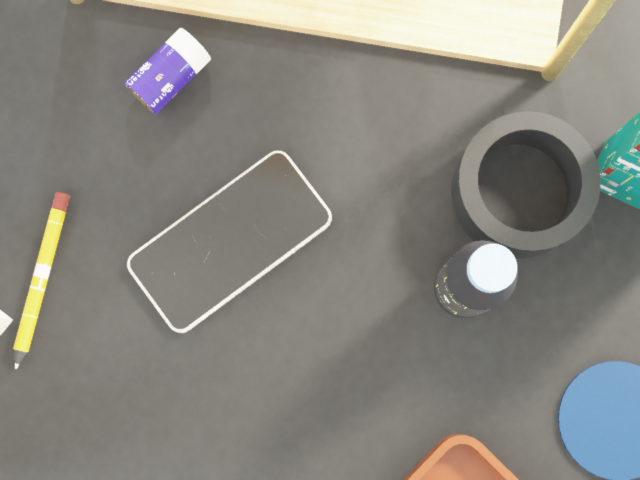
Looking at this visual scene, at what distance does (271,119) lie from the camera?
81.9 centimetres

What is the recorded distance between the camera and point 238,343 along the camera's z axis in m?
0.794

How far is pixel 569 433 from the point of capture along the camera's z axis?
78.1 cm

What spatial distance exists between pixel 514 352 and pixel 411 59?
0.242 metres

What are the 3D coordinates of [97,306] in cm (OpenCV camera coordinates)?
(-17.0, 5.1, 79.8)

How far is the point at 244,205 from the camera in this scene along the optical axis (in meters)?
0.801

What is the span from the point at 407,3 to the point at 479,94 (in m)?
0.091

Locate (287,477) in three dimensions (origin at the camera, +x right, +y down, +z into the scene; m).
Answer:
(-0.024, 0.177, 0.780)

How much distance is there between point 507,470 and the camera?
2.497ft

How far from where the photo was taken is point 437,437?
0.784 metres

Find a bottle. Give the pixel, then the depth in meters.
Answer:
[476,279], 0.662 meters

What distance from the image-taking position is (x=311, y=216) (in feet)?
2.623

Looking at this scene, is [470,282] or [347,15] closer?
[470,282]

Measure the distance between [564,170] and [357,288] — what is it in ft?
0.600

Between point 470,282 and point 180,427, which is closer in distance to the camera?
point 470,282

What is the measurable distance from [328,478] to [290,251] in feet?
0.564

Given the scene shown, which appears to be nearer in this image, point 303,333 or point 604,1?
point 604,1

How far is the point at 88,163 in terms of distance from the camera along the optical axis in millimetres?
814
